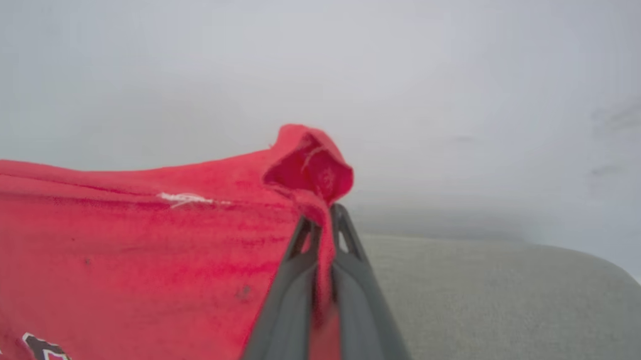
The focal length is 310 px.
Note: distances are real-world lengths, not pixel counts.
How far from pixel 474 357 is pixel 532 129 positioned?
304mm

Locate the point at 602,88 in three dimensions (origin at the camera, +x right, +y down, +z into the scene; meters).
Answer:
(0.339, -0.110, 0.356)

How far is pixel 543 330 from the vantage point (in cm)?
29.2

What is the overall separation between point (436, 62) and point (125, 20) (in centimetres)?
38.2

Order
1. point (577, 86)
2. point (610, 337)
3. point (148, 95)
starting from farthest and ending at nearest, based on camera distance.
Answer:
point (148, 95)
point (577, 86)
point (610, 337)

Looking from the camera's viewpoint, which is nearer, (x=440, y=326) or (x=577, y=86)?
(x=440, y=326)

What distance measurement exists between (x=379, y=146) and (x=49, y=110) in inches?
21.08

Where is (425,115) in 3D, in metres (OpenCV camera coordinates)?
(0.142, -0.087, 0.415)

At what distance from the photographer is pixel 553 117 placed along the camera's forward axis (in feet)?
1.280

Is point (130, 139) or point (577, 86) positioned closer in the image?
point (577, 86)

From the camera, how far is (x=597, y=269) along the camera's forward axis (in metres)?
0.347

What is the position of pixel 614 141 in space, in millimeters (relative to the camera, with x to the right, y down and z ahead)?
(400, -53, 400)

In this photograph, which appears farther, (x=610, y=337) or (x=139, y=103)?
(x=139, y=103)

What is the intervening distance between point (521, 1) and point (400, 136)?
0.199 metres

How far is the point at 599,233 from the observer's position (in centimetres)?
52.2

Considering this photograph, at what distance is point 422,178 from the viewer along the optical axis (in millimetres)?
489

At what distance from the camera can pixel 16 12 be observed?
0.385 m

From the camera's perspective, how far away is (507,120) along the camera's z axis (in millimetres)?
402

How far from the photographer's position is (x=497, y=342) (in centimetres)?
28.6

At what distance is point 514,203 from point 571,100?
0.622ft

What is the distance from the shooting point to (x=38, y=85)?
0.459 meters

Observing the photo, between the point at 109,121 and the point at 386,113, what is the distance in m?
0.435

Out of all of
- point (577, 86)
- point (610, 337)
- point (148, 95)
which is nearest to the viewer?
point (610, 337)
